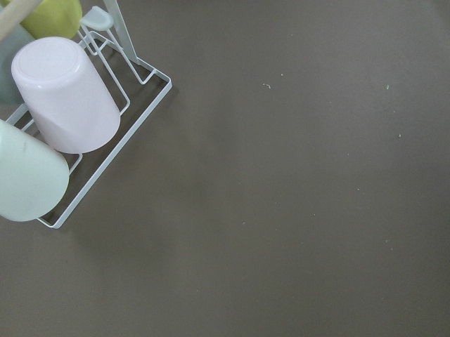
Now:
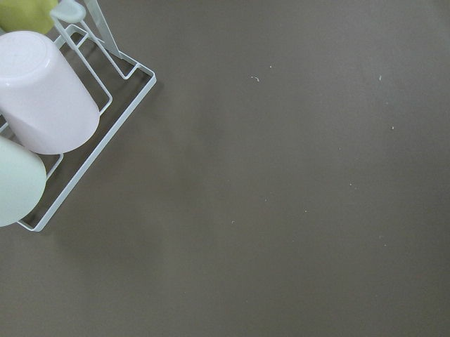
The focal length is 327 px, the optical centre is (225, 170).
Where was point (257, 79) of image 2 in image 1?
[269, 86]
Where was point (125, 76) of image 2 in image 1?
[142, 81]
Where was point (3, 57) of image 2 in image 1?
[36, 61]
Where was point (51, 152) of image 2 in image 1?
[75, 152]
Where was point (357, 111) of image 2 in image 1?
[365, 119]
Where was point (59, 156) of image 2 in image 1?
[78, 156]
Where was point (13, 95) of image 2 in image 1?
[44, 97]
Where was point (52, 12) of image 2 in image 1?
[82, 21]
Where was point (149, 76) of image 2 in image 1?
[165, 81]
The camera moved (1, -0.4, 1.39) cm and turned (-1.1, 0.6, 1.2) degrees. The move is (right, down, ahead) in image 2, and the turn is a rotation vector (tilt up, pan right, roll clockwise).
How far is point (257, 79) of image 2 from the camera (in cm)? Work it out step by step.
Same point in image 1: (269, 86)
Lens distortion: small
With the camera's turn undone = (269, 86) rotated by (1.1, -0.6, -1.2) degrees = (264, 79)
Parallax in x = 264 - 257 = 7 px, too small to triangulate
Depth ≈ 42.2 cm
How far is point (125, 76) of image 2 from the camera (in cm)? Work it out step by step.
Same point in image 1: (142, 81)
Lens distortion: small
With the camera's turn undone = (142, 81) rotated by (1.1, -0.6, -1.2) degrees = (136, 76)
Parallax in x = 136 - 125 = 11 px
Pixels from centre = 136 - 225 = -89 px
Depth = (focal length * move right - pixels from centre * move ahead) / parallax = (327 * 1 - (-89) * 1.39) / 11 = (327 - (-123.71)) / 11 = 450.71 / 11 = 41.0 cm
